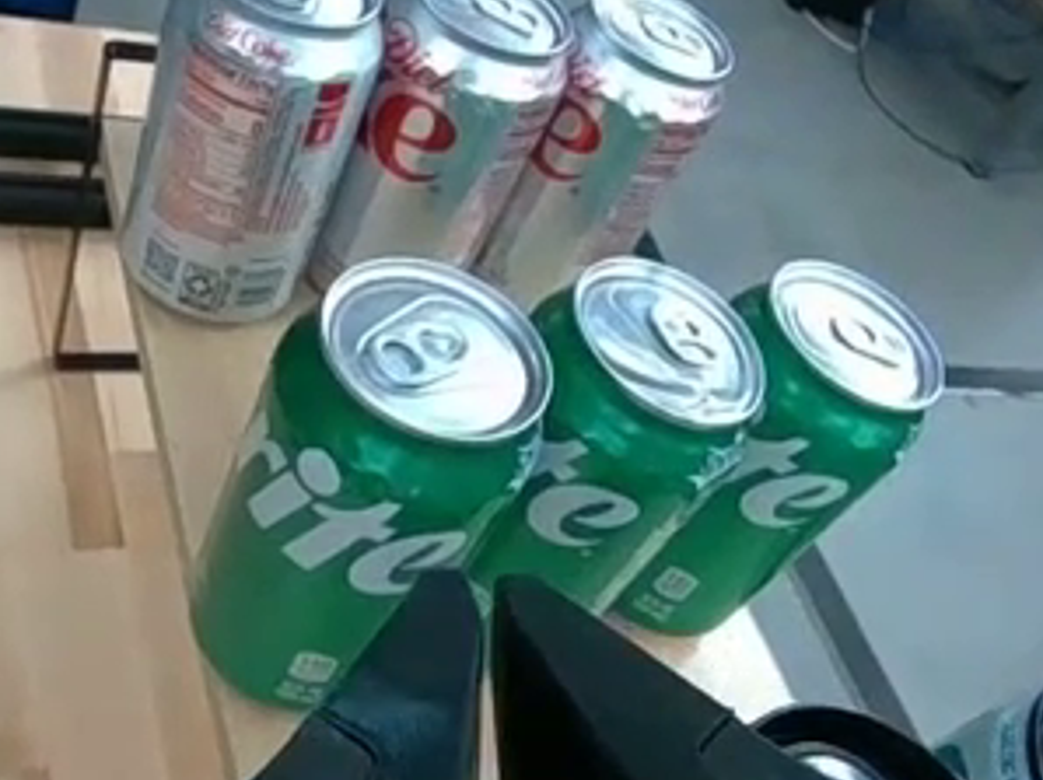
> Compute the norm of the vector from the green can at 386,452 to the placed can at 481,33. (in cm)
Around 16.7 centimeters, point to point.
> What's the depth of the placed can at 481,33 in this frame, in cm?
The placed can at 481,33 sits about 34.5 centimeters away.
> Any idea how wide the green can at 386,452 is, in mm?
It's about 59 millimeters across.
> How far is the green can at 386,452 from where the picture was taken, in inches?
The depth is 9.4 inches.
